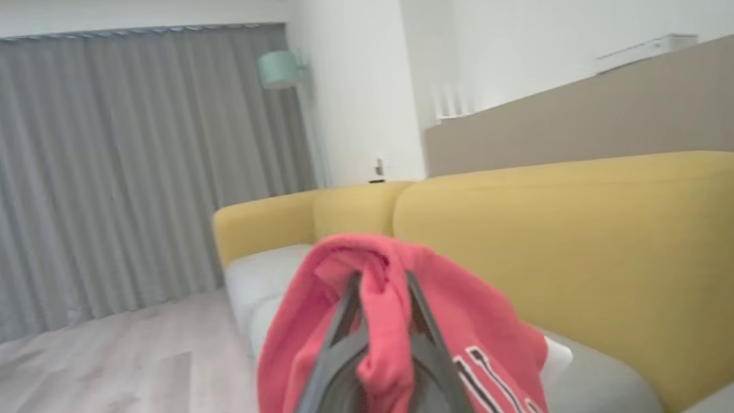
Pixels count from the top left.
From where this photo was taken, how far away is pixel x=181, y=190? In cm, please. 332.7 centimetres
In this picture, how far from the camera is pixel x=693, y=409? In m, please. 0.515 metres
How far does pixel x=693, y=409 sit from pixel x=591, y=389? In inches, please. 5.6 inches
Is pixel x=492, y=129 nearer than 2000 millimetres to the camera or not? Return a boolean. true
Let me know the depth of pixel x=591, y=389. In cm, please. 62.8 centimetres
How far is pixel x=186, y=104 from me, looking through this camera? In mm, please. 3357 millimetres
